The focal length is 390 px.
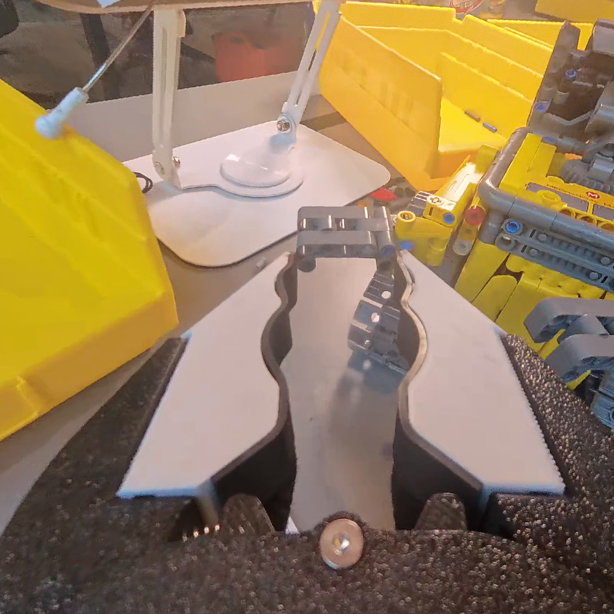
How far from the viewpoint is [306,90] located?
1.178 feet

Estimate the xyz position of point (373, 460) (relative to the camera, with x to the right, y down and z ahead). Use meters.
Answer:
(0.034, 0.074, 0.188)

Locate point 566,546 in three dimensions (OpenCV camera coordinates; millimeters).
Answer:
(38, 34, 52)

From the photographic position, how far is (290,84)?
540mm

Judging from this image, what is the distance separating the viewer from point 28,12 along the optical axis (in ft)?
9.984

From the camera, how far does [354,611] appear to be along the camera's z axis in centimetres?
4.6

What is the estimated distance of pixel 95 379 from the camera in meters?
0.194

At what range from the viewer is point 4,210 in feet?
1.000

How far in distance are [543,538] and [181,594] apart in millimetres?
49

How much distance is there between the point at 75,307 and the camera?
0.805 feet

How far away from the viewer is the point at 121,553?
59 mm

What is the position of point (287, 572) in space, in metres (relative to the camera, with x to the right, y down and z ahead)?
(-0.002, 0.034, 0.051)

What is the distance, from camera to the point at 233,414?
78 mm
